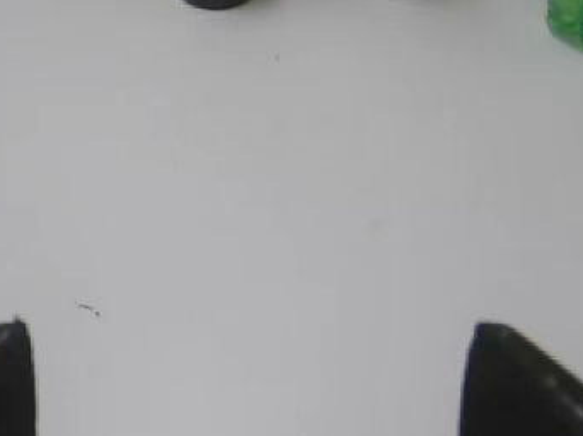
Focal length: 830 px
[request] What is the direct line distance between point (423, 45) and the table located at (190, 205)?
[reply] 182 mm
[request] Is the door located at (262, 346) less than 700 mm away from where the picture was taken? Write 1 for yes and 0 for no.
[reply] Door not visible
